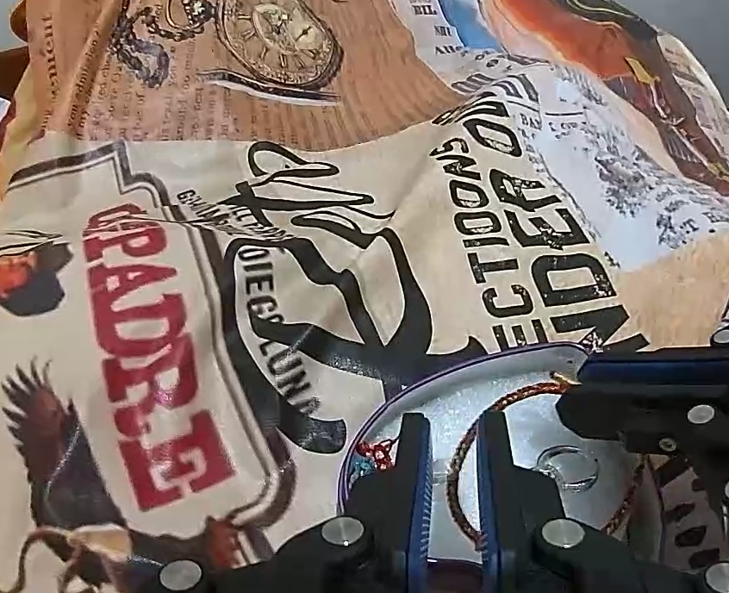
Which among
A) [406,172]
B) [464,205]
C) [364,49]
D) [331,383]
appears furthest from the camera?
[364,49]

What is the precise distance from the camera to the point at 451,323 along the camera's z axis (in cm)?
21.9

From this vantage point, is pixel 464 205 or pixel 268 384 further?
pixel 464 205

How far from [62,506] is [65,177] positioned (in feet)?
0.842

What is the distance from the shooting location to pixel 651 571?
6.4cm

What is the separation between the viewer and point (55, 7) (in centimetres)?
34.1

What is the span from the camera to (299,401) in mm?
190

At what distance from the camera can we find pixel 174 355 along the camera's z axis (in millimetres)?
185

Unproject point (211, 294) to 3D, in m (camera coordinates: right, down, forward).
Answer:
(-0.061, -0.001, 0.204)

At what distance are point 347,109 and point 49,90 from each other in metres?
0.255

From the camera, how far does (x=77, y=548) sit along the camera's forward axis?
13.5 cm

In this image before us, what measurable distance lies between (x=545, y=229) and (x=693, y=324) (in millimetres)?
89

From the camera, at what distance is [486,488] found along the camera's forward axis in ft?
0.301

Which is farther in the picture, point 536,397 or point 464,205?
point 464,205

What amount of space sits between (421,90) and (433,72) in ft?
0.131

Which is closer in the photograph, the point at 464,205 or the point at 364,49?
the point at 464,205

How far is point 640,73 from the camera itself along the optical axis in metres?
0.513

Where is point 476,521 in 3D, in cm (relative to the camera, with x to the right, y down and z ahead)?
(3.2, 6.9, 14.9)

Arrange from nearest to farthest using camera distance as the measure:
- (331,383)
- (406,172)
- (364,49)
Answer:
(331,383)
(406,172)
(364,49)

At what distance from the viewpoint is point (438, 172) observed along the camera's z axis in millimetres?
262

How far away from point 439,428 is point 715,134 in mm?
509

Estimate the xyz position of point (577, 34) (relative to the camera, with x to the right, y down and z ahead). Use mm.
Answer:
(244, -319, 542)

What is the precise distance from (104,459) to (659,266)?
26.3 centimetres
